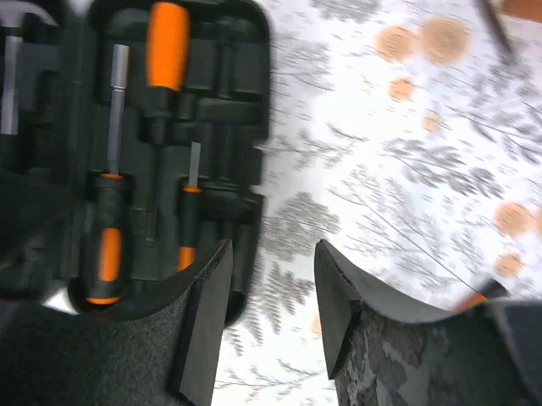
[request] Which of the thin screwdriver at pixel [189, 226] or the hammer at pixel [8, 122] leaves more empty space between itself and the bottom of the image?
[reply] the hammer
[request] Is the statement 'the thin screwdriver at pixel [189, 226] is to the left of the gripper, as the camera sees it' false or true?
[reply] true
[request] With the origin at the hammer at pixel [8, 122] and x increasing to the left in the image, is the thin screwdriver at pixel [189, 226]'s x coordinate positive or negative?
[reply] negative
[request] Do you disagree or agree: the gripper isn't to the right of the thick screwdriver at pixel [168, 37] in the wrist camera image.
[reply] disagree
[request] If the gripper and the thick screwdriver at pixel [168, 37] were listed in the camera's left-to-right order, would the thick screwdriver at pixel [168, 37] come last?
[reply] no
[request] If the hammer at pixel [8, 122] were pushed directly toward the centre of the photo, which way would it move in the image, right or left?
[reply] right
